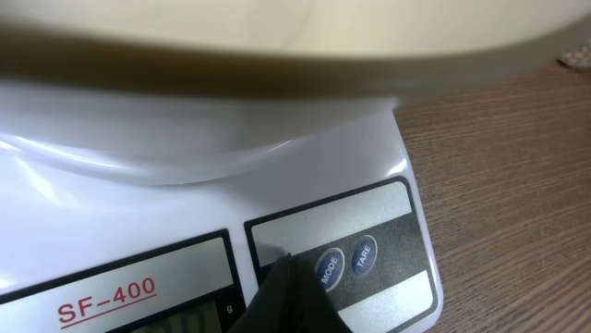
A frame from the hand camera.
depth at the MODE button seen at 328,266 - 4 inches
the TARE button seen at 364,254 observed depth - 4 inches
